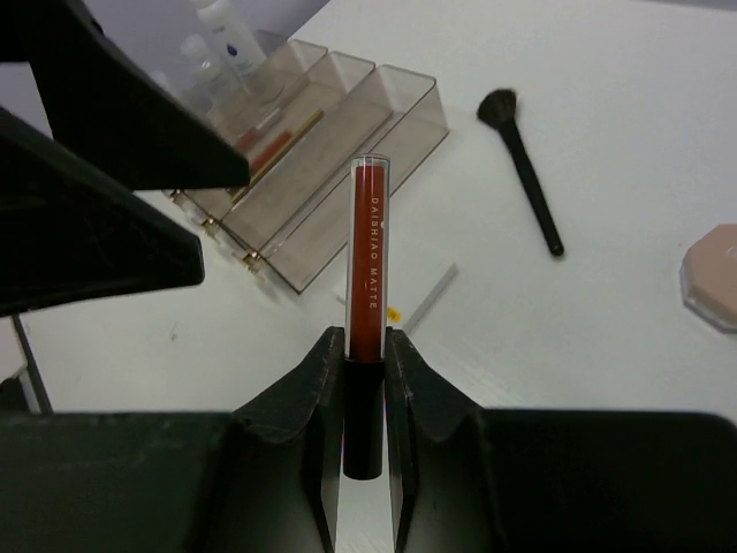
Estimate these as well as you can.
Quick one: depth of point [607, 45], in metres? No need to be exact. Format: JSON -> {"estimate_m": 0.43}
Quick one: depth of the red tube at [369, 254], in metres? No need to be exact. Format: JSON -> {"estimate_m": 0.15}
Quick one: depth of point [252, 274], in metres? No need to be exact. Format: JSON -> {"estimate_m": 0.44}
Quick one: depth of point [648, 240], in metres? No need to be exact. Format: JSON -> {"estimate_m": 0.32}
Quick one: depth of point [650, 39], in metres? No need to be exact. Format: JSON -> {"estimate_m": 0.42}
